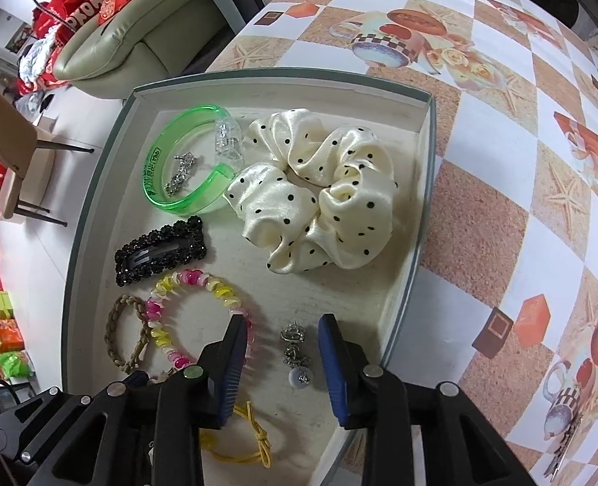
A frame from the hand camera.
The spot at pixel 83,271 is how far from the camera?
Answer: The range from the camera to the spot at pixel 83,271 is 0.149 m.
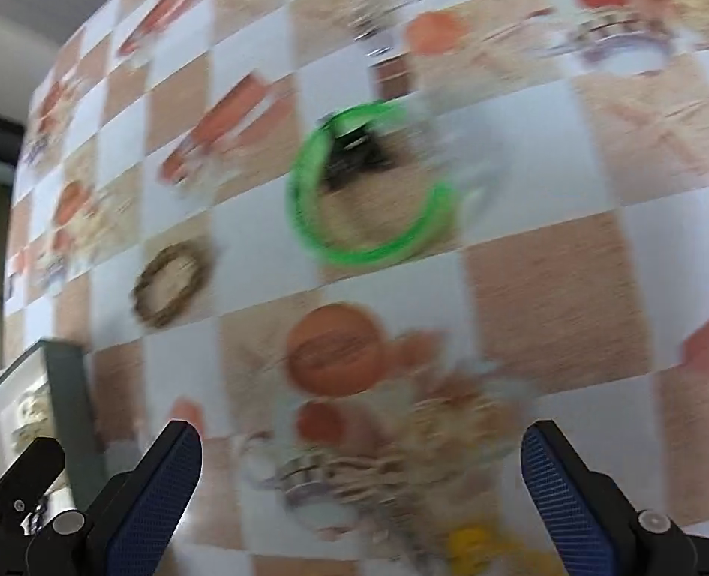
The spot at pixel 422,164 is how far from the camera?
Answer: The range from the camera to the spot at pixel 422,164 is 0.198 m.
